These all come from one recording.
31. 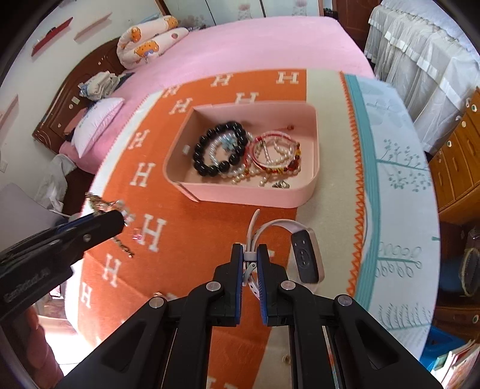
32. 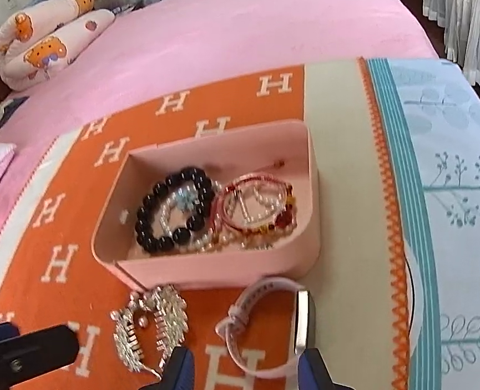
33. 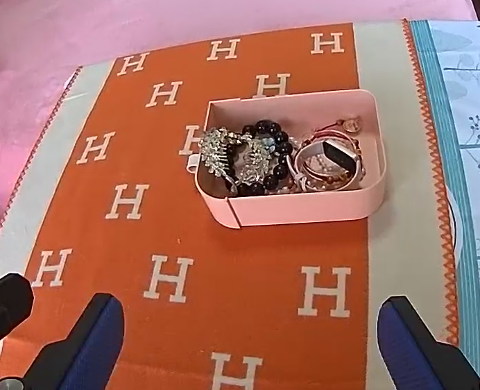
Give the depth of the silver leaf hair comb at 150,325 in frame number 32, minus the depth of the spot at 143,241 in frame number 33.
-20.2 cm.
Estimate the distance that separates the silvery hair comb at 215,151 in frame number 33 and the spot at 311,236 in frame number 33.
~12.8 cm.
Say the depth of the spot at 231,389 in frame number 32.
~19.5 cm.
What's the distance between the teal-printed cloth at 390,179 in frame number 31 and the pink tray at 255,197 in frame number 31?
~18.0 cm.
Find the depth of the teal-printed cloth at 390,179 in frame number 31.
~18.5 cm.
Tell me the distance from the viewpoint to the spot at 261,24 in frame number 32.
~96.9 cm.
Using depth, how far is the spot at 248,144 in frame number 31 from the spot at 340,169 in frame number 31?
~12.5 cm.
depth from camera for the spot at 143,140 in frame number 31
~32.7 cm.
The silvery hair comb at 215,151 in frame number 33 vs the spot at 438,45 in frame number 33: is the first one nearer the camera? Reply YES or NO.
YES.
